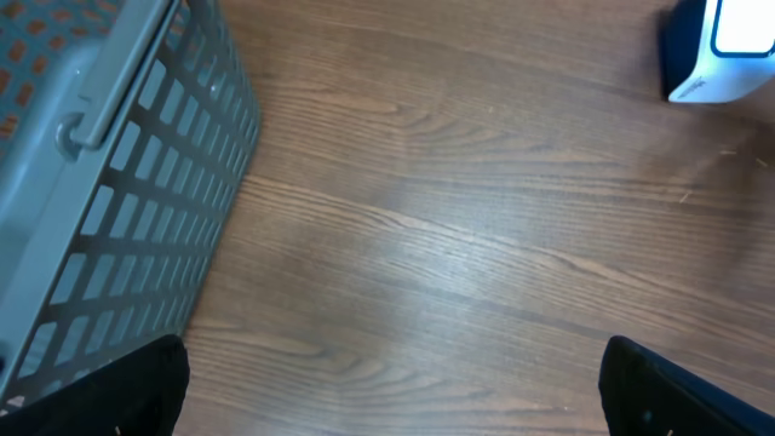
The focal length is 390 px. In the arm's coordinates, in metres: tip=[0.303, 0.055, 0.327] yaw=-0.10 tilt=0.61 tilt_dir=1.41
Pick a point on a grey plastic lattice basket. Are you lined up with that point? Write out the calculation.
Grey plastic lattice basket: pixel (130, 104)
Going straight down, the gripper lands at: (373, 297)
Gap right in the image ≈ -0.123 m
Gap up in the image ≈ 0.101 m
Image right, in the arm's axes = (cos(yaw), sin(yaw)) = (cos(-0.10), sin(-0.10)) = (0.995, -0.100)
Image up, in the arm's axes = (-sin(yaw), cos(yaw)) = (0.100, 0.995)
Move = gap right × image right + gap up × image up = -0.123 × (0.995, -0.100) + 0.101 × (0.100, 0.995) = (-0.112, 0.113) m
New position = tip + move = (0.303, 0.055) + (-0.112, 0.113) = (0.191, 0.168) m
Distance to move = √((-0.112)² + 0.113²) = 0.159 m
Lined up (within 0.02 m)? 0.159 ≥ 0.02, so no
